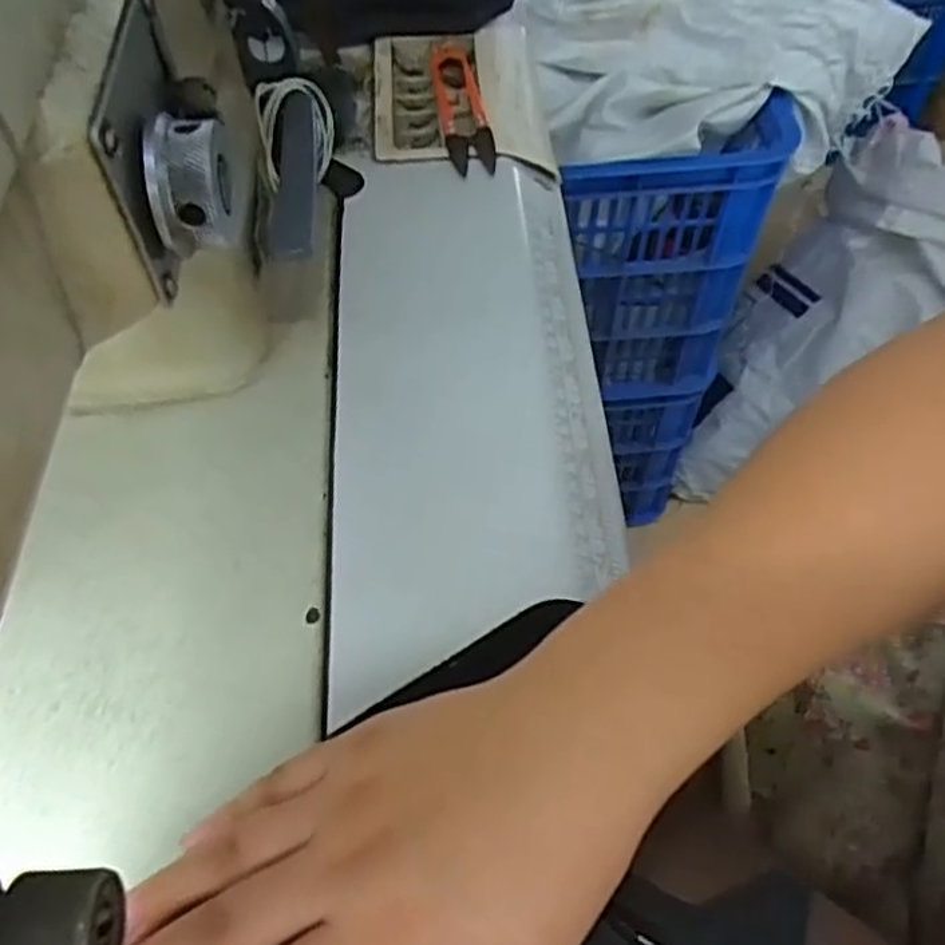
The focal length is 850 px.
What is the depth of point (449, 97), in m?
0.48
